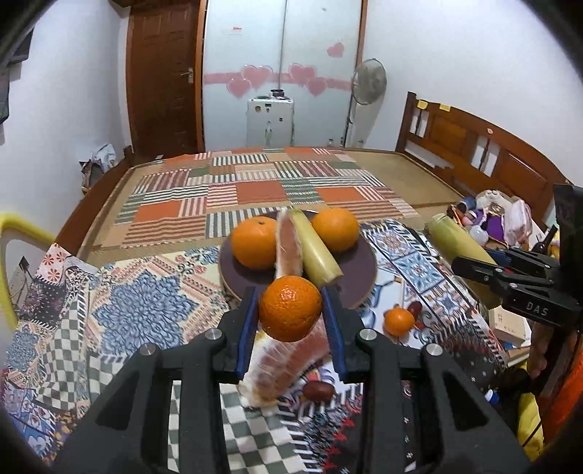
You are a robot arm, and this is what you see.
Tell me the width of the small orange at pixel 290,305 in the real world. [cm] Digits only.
3.0
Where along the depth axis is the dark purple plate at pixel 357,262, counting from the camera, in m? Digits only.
0.278
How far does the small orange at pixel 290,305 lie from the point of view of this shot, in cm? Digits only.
10.5
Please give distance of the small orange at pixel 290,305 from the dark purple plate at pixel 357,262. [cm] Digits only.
19.2
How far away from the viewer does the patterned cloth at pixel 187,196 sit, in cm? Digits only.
76.6
